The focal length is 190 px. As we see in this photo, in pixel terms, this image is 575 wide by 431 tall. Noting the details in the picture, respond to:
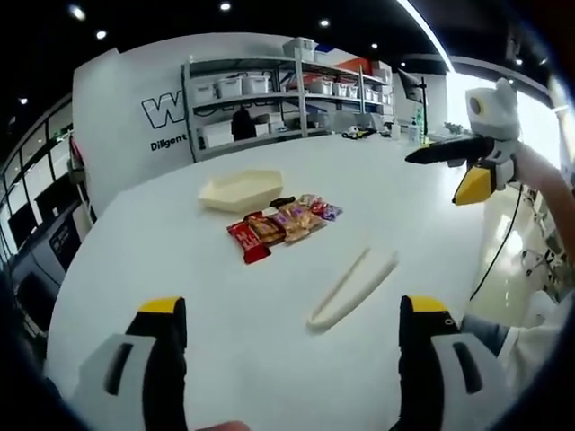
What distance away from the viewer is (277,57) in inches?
69.96

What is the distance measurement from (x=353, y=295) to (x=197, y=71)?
2.658 meters

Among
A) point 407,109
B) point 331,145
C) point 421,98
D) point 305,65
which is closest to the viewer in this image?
point 331,145

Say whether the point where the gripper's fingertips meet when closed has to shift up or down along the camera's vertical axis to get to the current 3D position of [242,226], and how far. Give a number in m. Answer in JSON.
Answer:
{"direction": "up", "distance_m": 0.034}

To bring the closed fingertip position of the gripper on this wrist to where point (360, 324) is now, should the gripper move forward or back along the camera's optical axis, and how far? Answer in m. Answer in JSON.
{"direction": "forward", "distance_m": 0.024}

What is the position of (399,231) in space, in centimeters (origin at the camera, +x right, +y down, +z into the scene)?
(17.0, 2.4, 26.4)

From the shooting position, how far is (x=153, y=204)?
1.558ft

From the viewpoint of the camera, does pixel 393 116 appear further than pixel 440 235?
Yes

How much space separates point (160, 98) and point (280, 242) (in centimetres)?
265.4

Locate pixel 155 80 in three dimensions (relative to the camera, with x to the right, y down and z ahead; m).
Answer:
(-1.740, -1.743, 1.467)

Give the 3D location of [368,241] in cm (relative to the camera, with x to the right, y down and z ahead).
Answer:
(11.0, 3.7, 25.3)

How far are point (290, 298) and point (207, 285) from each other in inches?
4.10

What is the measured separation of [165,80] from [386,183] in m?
2.754

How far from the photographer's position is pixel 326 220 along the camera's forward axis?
312 mm

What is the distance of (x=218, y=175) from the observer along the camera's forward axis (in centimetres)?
63.7

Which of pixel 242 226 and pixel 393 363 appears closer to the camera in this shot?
pixel 393 363

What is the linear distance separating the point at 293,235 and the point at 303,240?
1.7cm

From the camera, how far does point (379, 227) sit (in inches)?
11.00

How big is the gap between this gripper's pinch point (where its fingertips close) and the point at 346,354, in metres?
0.083

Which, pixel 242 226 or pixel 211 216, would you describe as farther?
pixel 211 216

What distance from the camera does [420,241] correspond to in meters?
0.237

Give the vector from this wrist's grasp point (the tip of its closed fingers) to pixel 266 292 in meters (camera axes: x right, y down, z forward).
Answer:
(-0.025, 0.033, 0.071)

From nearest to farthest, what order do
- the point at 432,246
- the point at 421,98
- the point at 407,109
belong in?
the point at 432,246, the point at 421,98, the point at 407,109

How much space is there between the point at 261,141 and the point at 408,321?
2.919 meters

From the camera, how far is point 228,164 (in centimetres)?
77.2

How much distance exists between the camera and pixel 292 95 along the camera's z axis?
2113 mm

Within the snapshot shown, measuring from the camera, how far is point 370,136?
1276 millimetres
